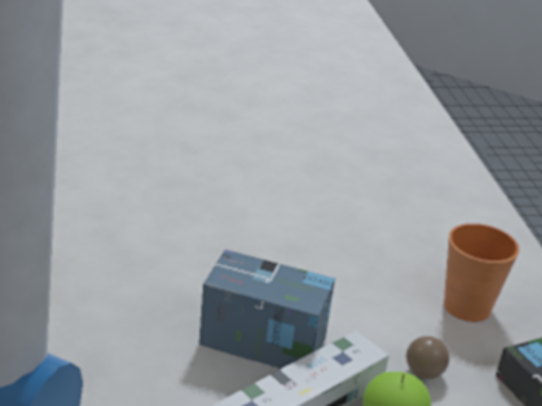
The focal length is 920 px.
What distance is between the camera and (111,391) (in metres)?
0.894

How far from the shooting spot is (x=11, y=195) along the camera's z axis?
2.073 feet

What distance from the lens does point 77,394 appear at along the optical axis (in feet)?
2.515

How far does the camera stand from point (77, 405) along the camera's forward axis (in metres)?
0.773

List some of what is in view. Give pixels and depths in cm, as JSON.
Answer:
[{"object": "cup", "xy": [474, 275], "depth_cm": 100.1}, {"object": "box", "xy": [264, 309], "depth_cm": 91.3}]

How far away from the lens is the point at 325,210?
1.207 metres
